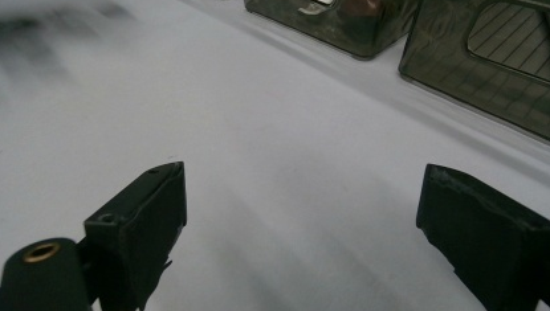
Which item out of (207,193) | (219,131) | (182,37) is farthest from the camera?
(182,37)

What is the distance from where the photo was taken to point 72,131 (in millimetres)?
189

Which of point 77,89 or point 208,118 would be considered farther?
point 77,89

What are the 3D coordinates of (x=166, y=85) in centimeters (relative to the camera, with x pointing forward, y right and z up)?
(21.5, -8.2, 5.3)

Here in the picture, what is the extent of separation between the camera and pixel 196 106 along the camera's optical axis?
197 mm

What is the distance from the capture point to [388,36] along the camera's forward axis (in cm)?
21.7

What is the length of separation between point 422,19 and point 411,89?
44 mm

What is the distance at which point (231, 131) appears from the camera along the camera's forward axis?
0.588 ft

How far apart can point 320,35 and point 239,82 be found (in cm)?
7.9

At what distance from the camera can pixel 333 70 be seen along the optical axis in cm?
21.3

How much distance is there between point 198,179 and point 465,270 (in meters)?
0.125

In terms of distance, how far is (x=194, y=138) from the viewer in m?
0.178

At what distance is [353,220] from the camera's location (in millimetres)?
137

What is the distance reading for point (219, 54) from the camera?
0.238 m

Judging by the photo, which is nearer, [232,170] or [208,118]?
[232,170]

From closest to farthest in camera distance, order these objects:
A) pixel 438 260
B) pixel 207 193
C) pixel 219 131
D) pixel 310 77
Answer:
pixel 438 260 < pixel 207 193 < pixel 219 131 < pixel 310 77

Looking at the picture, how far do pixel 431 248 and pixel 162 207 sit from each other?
0.114 m

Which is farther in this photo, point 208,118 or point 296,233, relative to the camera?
point 208,118

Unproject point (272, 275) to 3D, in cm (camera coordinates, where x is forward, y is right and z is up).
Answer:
(12.3, -0.1, -5.1)

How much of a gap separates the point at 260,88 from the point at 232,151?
0.061 m

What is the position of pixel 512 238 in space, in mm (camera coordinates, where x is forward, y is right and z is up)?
(62, 51, -18)

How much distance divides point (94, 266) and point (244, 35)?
0.775 ft

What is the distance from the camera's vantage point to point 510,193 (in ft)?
0.459
